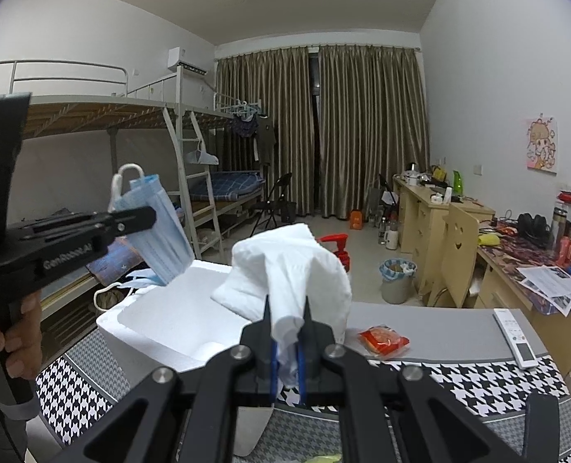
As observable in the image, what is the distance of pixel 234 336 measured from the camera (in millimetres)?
348

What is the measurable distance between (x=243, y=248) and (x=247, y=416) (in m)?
0.163

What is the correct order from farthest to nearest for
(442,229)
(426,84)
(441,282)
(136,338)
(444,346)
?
(426,84), (442,229), (441,282), (444,346), (136,338)

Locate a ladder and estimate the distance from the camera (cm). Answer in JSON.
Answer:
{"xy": [199, 186], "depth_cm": 334.2}

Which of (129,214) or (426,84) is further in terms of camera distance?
(426,84)

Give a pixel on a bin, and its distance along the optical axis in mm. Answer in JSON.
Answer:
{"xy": [398, 280], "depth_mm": 1608}

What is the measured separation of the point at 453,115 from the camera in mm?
2128

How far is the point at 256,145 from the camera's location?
3.408 m

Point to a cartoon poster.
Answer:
(541, 144)

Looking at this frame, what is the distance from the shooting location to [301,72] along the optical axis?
3346 mm

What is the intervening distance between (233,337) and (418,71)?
4.152 m

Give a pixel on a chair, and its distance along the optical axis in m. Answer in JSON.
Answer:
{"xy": [461, 249], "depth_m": 0.939}

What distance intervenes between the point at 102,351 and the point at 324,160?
3693 millimetres

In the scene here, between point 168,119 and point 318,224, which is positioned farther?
point 318,224

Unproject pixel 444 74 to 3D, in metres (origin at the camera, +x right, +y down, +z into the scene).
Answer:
(1.879, -1.881, 2.138)

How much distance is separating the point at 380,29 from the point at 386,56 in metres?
0.534

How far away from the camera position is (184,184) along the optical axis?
70.55 inches

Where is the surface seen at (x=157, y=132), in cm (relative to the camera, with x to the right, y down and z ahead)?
(-163.1, -128.3, 277.4)

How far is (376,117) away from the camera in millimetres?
3278

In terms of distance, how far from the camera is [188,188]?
134.21 inches

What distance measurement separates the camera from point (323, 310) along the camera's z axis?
139 millimetres
